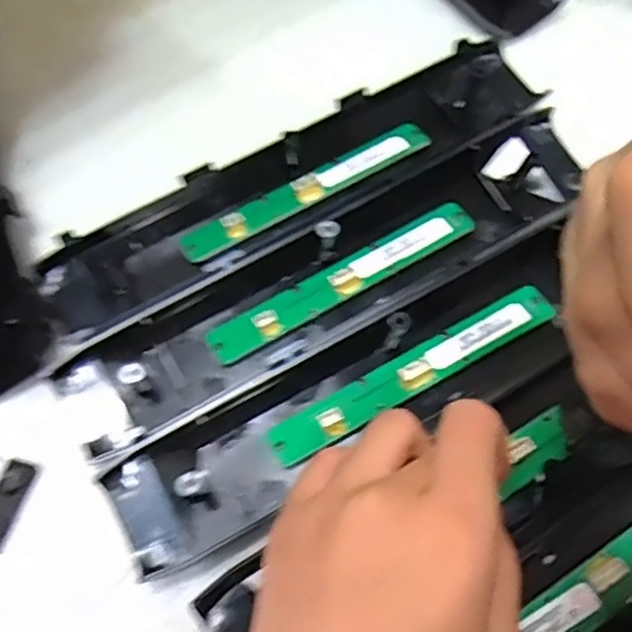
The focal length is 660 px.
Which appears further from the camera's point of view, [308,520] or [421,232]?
[421,232]

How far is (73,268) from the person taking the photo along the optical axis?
323mm

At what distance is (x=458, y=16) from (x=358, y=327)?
22.1 centimetres

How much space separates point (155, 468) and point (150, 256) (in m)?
0.11

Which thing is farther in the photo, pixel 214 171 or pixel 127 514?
pixel 214 171

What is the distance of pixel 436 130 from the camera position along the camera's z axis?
0.36 m

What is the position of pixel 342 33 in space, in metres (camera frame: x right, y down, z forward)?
(0.016, -0.170, 0.399)

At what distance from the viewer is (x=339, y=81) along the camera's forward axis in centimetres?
36.5

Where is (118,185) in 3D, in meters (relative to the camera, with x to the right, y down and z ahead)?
(-0.102, -0.067, 0.343)

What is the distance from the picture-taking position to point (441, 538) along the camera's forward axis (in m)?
0.18

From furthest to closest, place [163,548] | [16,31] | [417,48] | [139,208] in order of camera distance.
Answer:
[16,31] → [417,48] → [139,208] → [163,548]

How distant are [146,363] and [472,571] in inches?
6.94

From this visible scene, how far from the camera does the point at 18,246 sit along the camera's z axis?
1.060 ft

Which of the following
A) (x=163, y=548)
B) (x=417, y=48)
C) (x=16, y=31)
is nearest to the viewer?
(x=163, y=548)

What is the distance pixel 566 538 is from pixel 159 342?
189mm

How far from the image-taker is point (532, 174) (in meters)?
0.34

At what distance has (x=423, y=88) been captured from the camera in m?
0.37

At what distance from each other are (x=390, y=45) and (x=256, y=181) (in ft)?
0.39

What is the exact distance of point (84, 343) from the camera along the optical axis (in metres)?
0.29

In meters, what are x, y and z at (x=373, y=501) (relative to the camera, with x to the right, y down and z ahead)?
(0.017, 0.053, 0.191)

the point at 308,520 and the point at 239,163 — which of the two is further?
the point at 239,163

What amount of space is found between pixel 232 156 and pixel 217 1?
0.538 feet

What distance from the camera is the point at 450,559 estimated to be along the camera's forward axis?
0.596 ft
